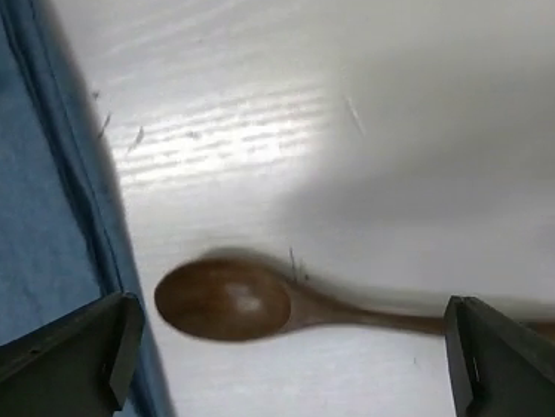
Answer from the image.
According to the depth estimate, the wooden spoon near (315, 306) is 20.4 cm from the camera.
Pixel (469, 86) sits 17.7 cm from the camera.
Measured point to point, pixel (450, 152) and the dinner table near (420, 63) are 2.9 cm apart.
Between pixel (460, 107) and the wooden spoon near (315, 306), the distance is 8.3 cm.
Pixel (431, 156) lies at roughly 18.6 cm from the camera.
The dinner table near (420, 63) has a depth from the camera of 18.0 cm.
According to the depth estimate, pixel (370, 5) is 18.0 cm from the camera.
